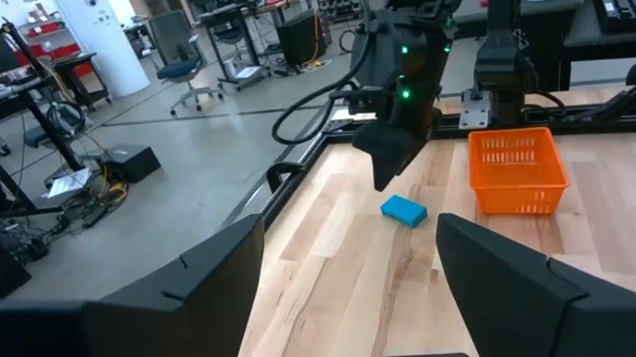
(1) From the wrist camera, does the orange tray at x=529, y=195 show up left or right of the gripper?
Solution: right
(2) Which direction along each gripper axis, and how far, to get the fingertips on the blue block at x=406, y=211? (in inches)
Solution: right 4.5 inches, down 7.3 inches, forward 14.5 inches
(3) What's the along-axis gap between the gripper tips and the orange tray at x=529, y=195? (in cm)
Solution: around 30.9 centimeters
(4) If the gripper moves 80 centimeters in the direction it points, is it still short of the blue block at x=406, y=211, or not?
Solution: no
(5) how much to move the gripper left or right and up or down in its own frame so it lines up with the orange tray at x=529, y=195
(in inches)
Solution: right 10.0 inches, down 5.2 inches
